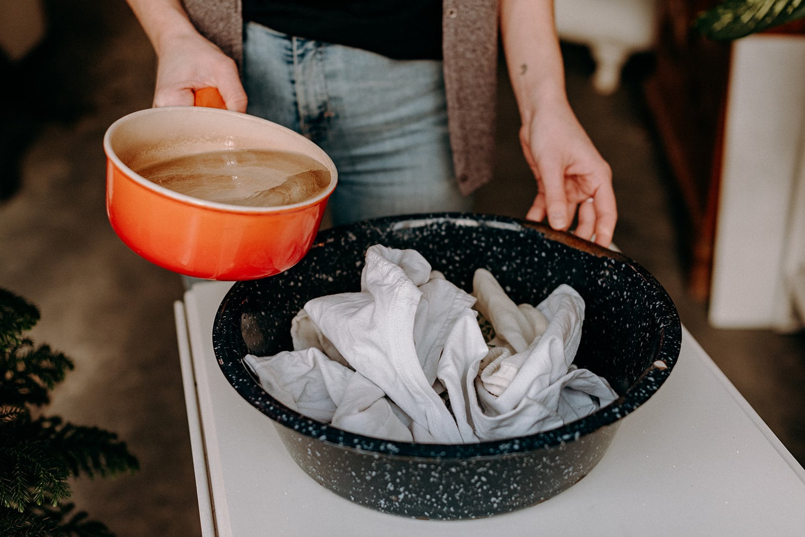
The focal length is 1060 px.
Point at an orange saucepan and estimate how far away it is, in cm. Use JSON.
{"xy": [200, 218], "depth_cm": 79.7}
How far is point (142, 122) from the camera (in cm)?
86.9
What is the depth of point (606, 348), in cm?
95.8
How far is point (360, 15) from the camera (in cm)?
116.8
